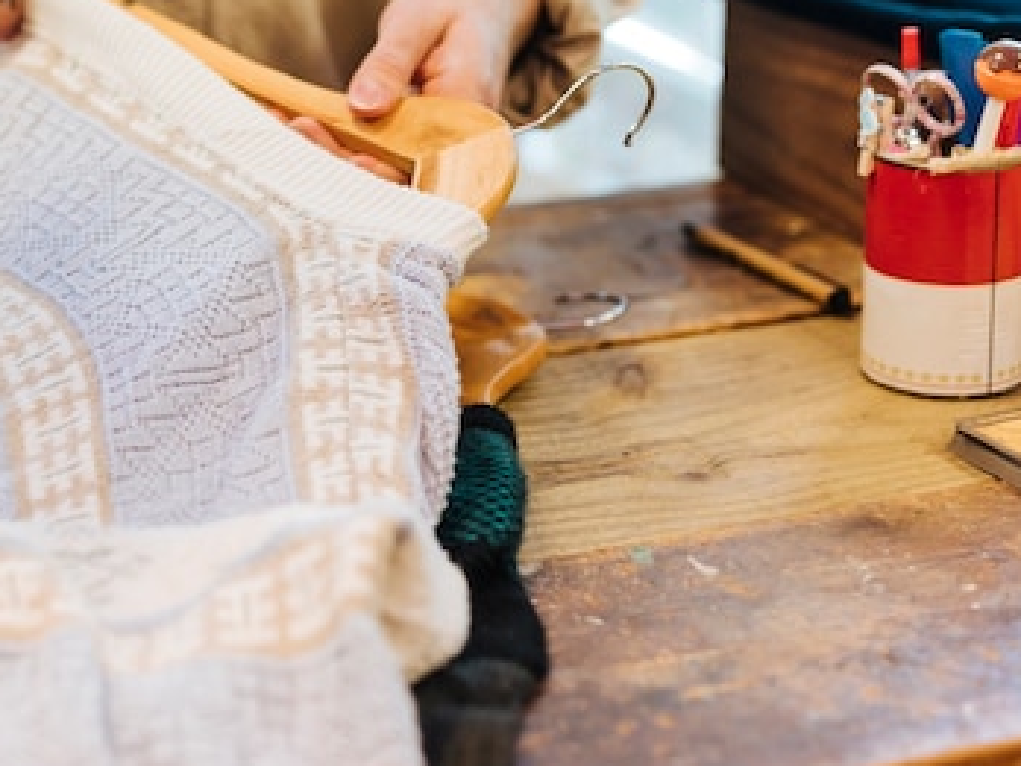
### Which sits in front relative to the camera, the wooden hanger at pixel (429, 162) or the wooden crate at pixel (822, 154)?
The wooden hanger is nearer the lens.

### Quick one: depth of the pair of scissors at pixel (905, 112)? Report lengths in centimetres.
Estimated at 151.4 centimetres.

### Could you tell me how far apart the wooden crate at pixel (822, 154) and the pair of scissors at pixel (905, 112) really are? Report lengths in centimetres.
Somewhere around 26.0 centimetres.

